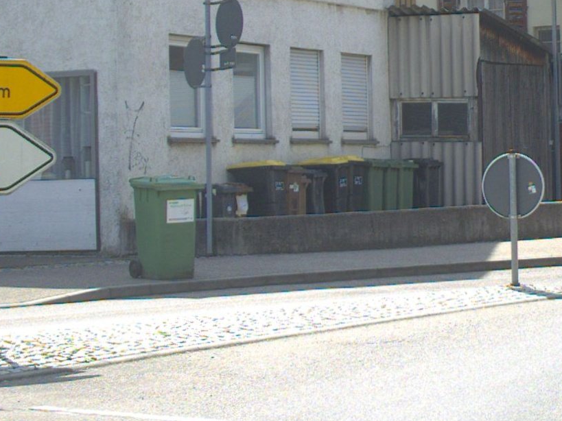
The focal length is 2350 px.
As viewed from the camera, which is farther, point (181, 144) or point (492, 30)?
point (492, 30)

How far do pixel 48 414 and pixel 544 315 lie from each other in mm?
6916

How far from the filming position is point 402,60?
1410 inches

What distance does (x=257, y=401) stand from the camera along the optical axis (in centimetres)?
1378

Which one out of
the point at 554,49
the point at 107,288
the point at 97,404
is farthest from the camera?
the point at 554,49

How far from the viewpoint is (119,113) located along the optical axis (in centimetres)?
2796

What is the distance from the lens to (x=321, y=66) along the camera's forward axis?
109 feet

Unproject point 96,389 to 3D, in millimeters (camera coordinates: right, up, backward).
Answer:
(-1146, -1101, -14759)

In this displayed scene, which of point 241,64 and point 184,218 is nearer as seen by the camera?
point 184,218

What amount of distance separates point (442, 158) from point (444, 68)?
1.37 metres

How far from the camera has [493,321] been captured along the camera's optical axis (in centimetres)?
1895

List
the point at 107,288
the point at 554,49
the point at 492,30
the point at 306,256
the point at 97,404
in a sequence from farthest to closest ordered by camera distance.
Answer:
the point at 554,49, the point at 492,30, the point at 306,256, the point at 107,288, the point at 97,404

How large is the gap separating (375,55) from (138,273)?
34.5ft

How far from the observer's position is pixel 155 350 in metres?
16.8

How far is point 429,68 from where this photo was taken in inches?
1420

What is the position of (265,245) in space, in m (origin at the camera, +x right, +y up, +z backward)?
(-0.17, -0.40, -27.43)

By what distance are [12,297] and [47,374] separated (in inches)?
315

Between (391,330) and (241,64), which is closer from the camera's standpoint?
(391,330)

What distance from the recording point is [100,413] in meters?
13.4

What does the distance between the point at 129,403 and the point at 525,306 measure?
23.5 ft

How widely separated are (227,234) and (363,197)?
554 cm

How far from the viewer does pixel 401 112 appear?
35.8 meters

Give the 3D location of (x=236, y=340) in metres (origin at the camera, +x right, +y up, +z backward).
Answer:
(-0.33, -0.95, -17.45)
